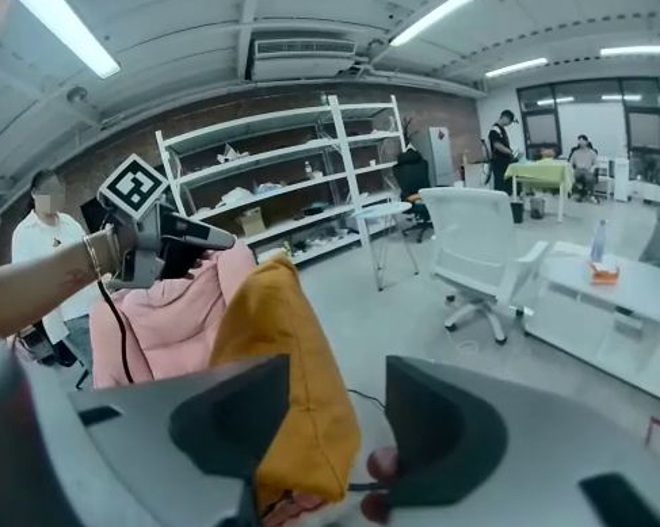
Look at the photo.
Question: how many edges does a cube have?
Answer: twelve edges

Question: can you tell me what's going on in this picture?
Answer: it's a wide view of an indoor workspace with shelves, desks, chairs and a few people, seen from behind a gripper with some soft fabric items in front of it.

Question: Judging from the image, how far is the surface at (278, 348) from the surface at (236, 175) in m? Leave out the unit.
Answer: 2.84

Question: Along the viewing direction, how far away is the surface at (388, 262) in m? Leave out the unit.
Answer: 2.19

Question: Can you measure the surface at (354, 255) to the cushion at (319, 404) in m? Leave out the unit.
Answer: 2.48

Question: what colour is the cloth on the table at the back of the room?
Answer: it's a light yellow-green.

